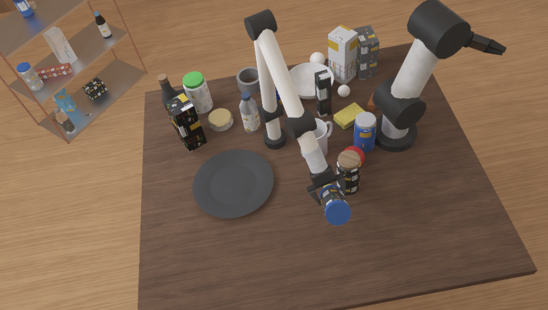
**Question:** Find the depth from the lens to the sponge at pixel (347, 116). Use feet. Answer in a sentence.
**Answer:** The camera is separated from the sponge at pixel (347, 116) by 5.0 feet.

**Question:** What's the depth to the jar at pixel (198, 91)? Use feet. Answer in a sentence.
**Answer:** The image puts the jar at pixel (198, 91) at a depth of 5.1 feet.

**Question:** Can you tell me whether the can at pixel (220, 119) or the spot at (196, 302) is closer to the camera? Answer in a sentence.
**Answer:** Comparing how far the can at pixel (220, 119) and the spot at (196, 302) are from the camera, the nearer is the spot at (196, 302).

